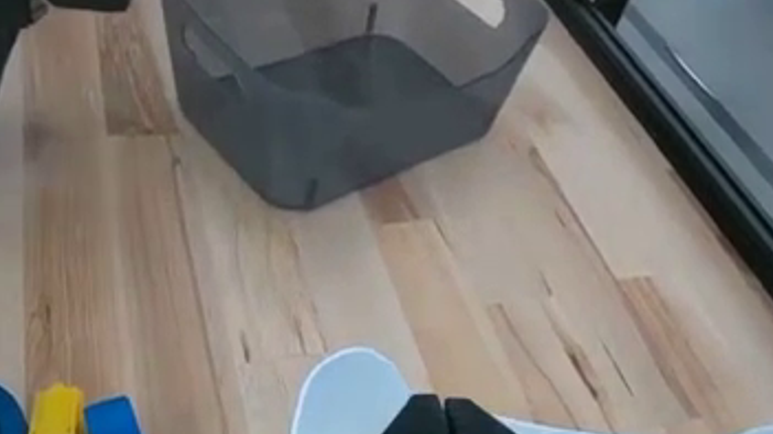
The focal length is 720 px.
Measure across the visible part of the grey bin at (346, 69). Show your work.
Real size ≈ 21.2 cm
Edges: (179, 92), (545, 26)
Apparent size = √((545 - 179)² + (92 - 26)²) = 372 px
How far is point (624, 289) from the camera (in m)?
0.40
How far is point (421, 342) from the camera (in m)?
0.35
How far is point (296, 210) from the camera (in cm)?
39.2
